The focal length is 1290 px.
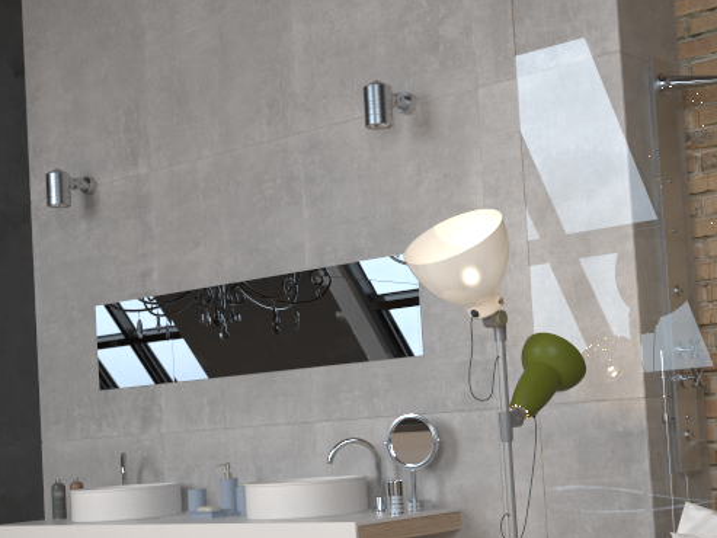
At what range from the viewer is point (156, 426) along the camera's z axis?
18.3 feet

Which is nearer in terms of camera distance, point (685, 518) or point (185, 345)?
point (685, 518)

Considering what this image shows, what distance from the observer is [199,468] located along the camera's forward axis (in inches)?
212

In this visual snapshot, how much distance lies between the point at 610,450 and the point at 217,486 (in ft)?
7.60

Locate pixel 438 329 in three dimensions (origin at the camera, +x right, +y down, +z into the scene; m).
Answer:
(0.29, 0.22, 4.61)

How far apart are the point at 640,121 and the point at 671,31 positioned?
0.80 ft

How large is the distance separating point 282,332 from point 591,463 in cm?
192

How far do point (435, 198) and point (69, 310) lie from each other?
214 cm

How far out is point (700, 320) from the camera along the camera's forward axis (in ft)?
10.7

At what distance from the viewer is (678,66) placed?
3.36 m

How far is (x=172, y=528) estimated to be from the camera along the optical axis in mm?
4634

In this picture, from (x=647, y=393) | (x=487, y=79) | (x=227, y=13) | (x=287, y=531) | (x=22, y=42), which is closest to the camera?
(x=647, y=393)

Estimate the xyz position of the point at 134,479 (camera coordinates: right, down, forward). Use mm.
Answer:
(-971, 916, 5657)

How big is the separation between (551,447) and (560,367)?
1.09 ft

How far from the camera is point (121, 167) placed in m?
5.83

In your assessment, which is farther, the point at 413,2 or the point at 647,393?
the point at 413,2

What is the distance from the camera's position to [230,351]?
209 inches

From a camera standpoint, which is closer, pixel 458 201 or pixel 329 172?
pixel 458 201

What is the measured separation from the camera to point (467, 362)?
4.52 meters

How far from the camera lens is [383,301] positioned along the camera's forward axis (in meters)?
4.78

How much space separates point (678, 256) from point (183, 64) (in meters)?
2.88

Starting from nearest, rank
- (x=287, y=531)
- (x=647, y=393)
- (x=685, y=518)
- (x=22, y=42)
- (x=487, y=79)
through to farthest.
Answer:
(x=685, y=518) → (x=647, y=393) → (x=287, y=531) → (x=487, y=79) → (x=22, y=42)

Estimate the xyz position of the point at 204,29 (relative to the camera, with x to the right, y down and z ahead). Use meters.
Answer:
(-0.63, -0.99, 5.52)
